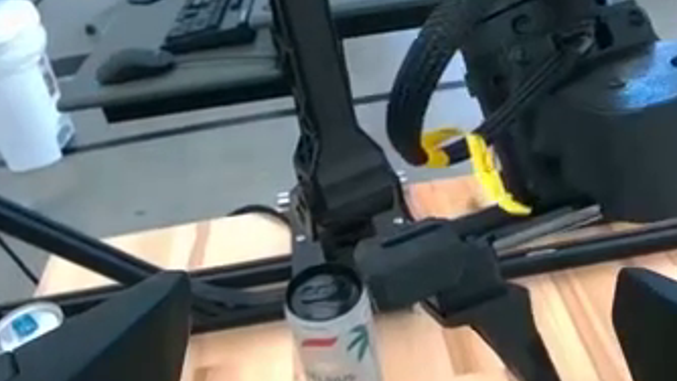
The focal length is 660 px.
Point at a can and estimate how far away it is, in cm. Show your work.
Position in the image: (327, 298)
Endpoints: (302, 369), (378, 354)
Apparent size = sqrt((378 - 302)**2 + (369 - 354)**2) = 77 px
True size ~ 5.3 cm
Distance from the camera = focal length * true size / apparent size = 660 * 5.3 / 77 = 45.4 cm
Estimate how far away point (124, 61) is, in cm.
102.1
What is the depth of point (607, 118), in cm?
17.4
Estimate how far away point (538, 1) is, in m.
0.216
